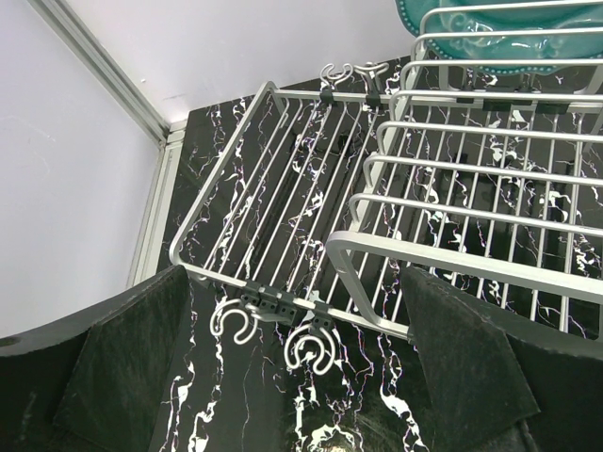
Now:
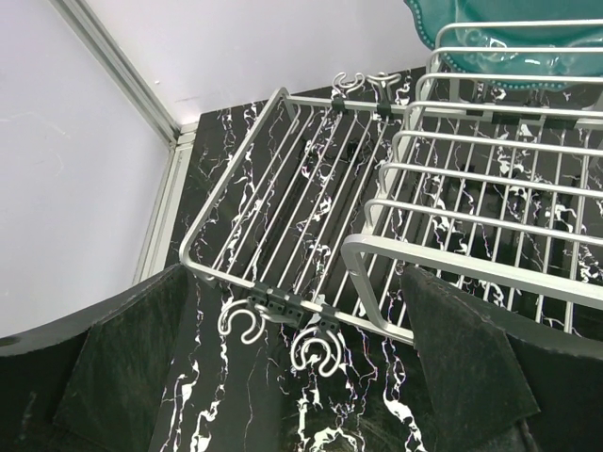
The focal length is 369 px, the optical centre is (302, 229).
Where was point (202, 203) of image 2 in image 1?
[192, 202]
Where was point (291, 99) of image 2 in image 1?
[279, 93]
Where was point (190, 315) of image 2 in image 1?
[187, 316]
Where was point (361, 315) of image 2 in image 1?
[355, 311]
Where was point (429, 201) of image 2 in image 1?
[422, 191]
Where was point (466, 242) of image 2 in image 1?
[460, 233]
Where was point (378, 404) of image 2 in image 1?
[375, 400]
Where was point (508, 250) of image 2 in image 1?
[502, 238]
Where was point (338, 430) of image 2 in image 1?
[336, 427]
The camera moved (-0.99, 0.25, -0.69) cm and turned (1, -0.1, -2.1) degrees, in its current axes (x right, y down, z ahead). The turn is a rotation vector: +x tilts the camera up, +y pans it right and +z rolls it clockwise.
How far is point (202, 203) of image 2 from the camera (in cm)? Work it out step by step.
Match in image 1: (192, 202)
Lens distortion: small
With the camera's turn undone = (192, 202) rotated by (-1, 0.1, 2.1) degrees = (194, 204)
Parallax in x = 194 - 202 = -8 px, too small to triangulate
Estimated depth ≈ 58.9 cm
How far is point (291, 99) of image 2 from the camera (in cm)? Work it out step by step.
Match in image 1: (279, 93)
Lens distortion: small
With the camera's turn undone = (279, 93) rotated by (-1, 0.1, 2.1) degrees = (285, 100)
Parallax in x = 285 - 291 = -6 px, too small to triangulate
Estimated depth ≈ 56.0 cm
